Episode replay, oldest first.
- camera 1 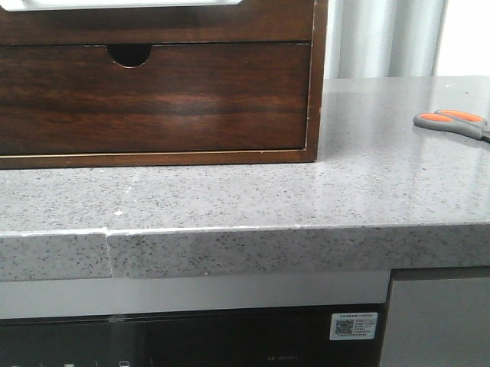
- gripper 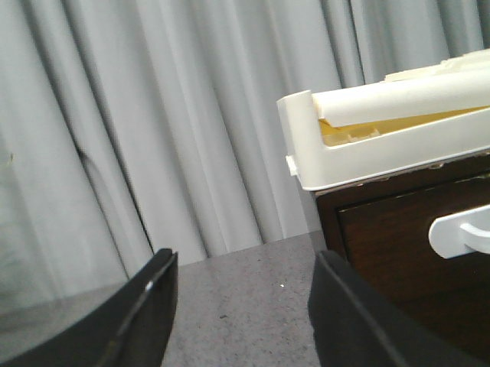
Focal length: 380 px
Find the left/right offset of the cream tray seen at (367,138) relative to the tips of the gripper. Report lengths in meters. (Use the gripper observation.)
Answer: 0.091 m to the right
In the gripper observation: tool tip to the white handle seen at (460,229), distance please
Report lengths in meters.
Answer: 0.204 m
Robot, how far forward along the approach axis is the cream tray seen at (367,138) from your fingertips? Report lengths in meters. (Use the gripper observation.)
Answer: 0.166 m
